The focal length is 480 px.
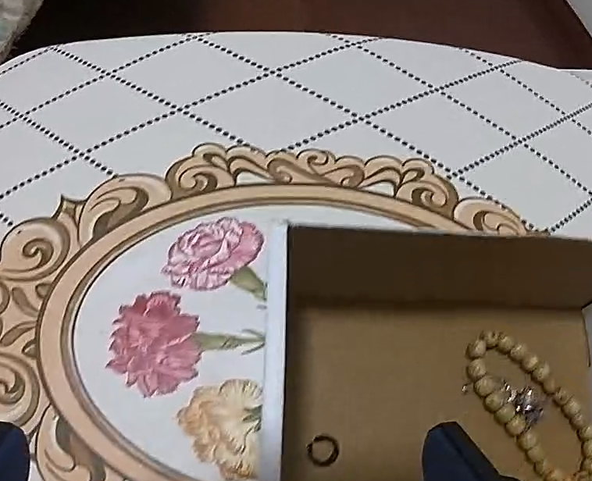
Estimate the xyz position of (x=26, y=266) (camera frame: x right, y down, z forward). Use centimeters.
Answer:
(-13.6, 1.1, 21.6)

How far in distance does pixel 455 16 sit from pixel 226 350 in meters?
1.121

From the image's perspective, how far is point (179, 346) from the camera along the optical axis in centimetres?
20.6

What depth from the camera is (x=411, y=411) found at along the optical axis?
198 millimetres

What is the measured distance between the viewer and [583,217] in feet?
0.847

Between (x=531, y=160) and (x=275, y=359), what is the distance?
0.734 ft

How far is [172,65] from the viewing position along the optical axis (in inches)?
11.23

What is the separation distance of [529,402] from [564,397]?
0.022 m

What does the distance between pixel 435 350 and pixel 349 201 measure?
86mm

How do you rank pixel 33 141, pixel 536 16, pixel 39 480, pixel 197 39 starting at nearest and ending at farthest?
pixel 39 480 < pixel 33 141 < pixel 197 39 < pixel 536 16

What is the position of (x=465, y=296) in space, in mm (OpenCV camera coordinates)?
(78, 24, 210)

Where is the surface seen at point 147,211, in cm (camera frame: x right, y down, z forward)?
(-7.5, -1.6, 23.6)

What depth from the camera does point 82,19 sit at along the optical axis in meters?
0.956

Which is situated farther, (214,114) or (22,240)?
(214,114)

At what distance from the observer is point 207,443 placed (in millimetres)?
187

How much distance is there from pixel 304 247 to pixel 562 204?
186mm

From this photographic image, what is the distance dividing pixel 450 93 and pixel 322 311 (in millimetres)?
174

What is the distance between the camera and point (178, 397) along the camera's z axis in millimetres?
195

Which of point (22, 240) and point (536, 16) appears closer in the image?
point (22, 240)

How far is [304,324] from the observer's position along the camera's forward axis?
21.2cm

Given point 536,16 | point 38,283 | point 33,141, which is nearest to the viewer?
point 38,283

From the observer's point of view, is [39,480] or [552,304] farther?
[552,304]

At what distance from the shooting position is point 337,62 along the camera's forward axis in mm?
294
